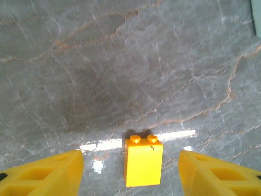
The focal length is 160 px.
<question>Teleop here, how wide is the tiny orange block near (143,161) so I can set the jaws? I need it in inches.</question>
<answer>approx. 1.3 inches</answer>
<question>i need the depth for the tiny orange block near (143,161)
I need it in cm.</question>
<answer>approx. 13.9 centimetres</answer>
